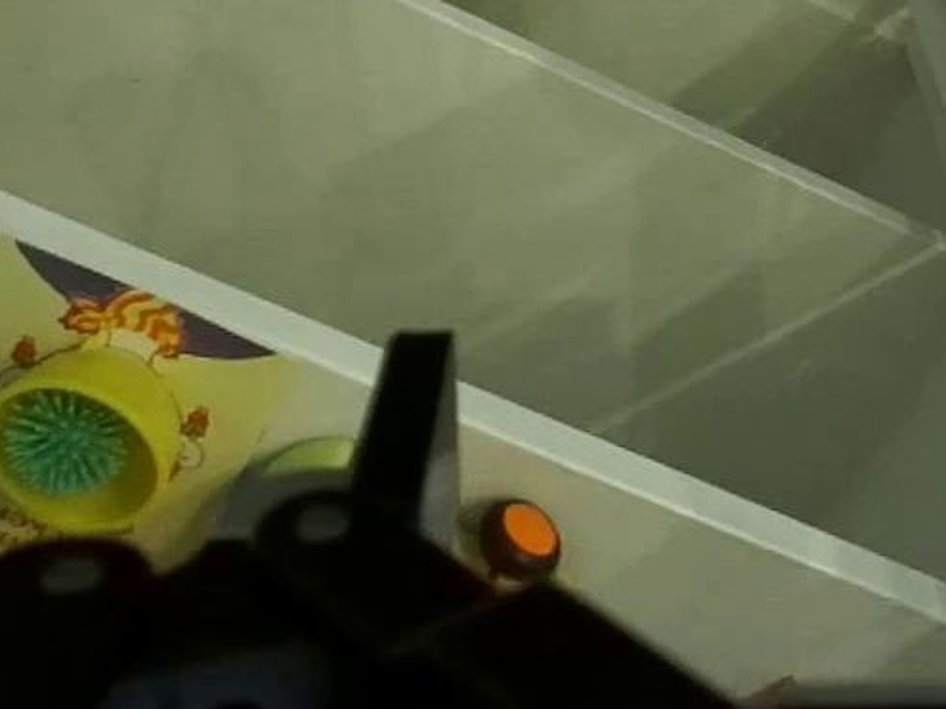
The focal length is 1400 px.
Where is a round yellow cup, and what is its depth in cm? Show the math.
Position in the image: (104, 377)
Edge pixels: (18, 505), (153, 369)
Apparent size = √((153 - 18)² + (505 - 369)²) = 192 px
Real size ≈ 6.0 cm
Distance = focal length · real size / apparent size = 1400 · 6.0 / 192 = 43.8 cm
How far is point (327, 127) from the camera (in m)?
0.73
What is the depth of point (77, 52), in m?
0.72
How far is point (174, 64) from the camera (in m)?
0.72
